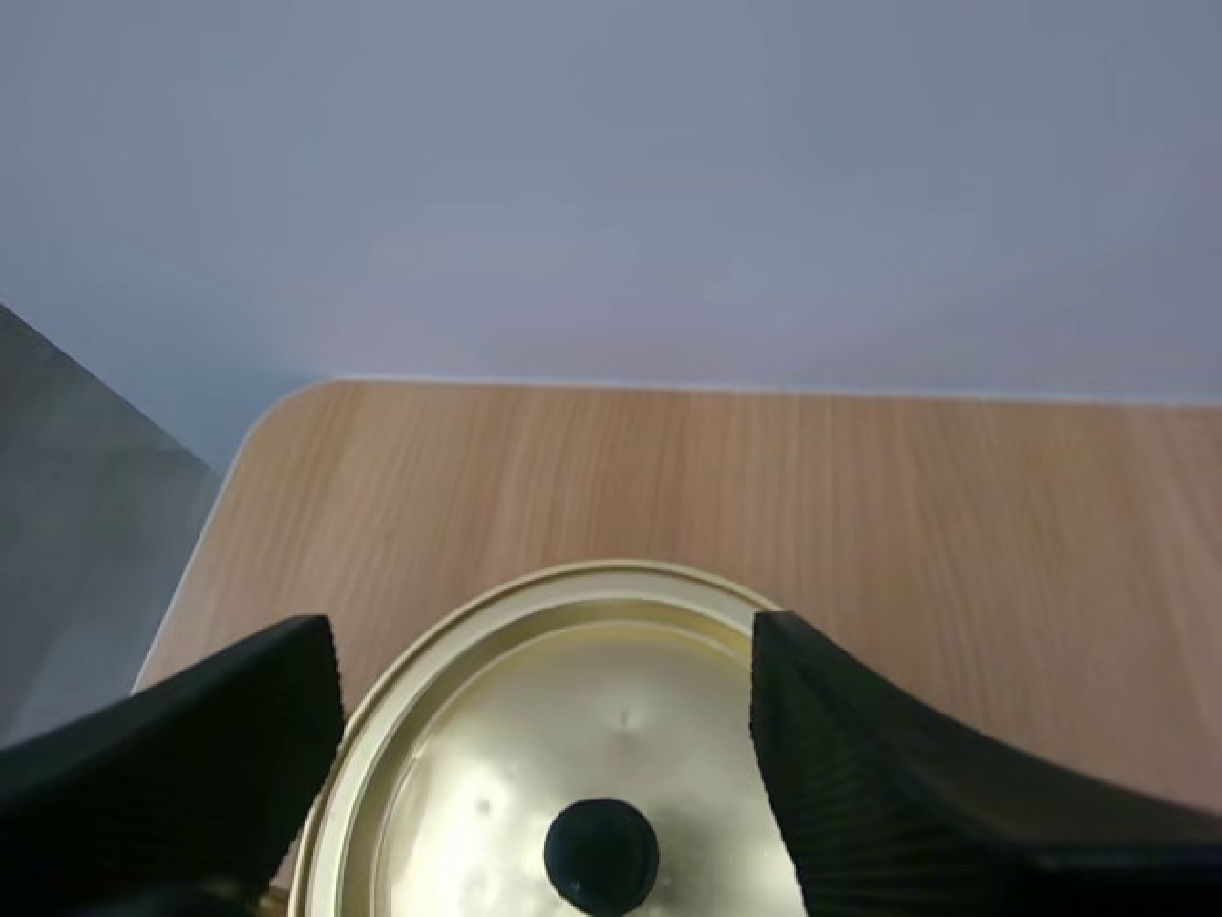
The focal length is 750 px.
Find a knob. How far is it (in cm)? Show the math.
Pixel: (604, 854)
Edges: (543, 857), (659, 857)
Span in the image = 659 - 543 = 116 px
Actual span: about 2.9 cm
Depth = focal length * actual span / span in the image = 750 * 2.9 / 116 = 18.8 cm
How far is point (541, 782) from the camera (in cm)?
20.3
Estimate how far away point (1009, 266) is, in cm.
26.9
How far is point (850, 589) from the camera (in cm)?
29.6
